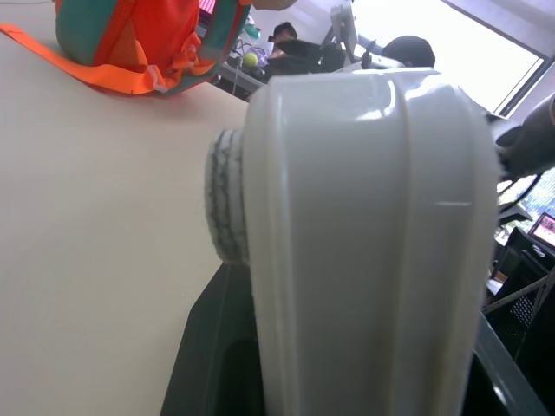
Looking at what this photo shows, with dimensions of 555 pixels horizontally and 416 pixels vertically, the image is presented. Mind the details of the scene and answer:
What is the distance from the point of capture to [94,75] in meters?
0.360

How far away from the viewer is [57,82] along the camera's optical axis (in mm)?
317

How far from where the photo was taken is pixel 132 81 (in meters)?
0.371

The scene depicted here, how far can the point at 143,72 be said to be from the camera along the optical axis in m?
0.381

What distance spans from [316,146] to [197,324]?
3.8cm

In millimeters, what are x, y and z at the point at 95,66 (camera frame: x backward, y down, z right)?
(-371, -157, -199)

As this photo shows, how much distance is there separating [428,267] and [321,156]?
25 millimetres

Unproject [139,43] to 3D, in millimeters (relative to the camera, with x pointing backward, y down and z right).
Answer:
(-366, -179, -149)

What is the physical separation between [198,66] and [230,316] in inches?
17.06

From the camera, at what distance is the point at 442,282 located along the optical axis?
55 mm

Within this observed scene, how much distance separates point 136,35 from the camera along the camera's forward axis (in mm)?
360

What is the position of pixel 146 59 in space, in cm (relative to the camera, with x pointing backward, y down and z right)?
(-38.2, -16.9, -14.6)

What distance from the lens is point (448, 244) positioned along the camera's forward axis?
2.10 inches

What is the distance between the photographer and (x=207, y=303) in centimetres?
6.5

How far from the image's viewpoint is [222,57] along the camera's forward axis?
1.449 feet

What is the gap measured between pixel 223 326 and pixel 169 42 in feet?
1.345
